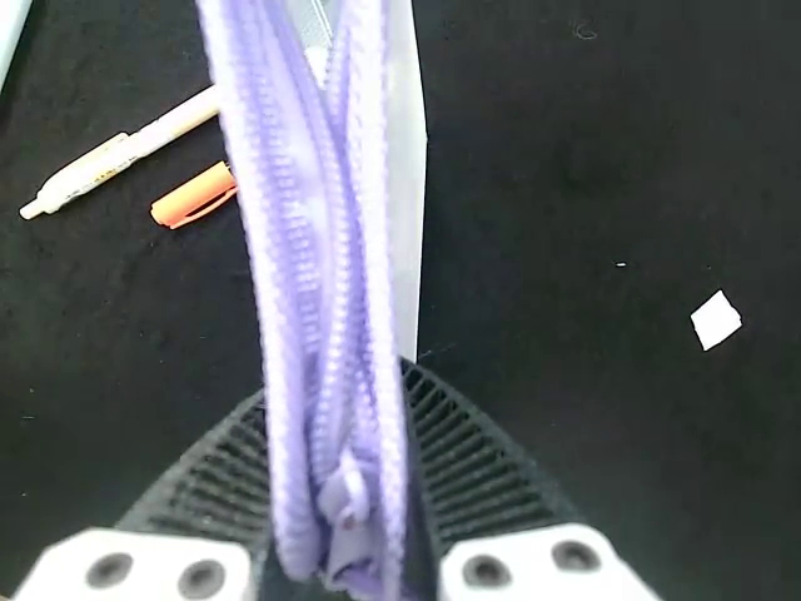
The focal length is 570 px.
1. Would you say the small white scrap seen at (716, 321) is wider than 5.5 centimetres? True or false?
false
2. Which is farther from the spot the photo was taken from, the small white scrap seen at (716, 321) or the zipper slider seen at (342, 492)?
small white scrap
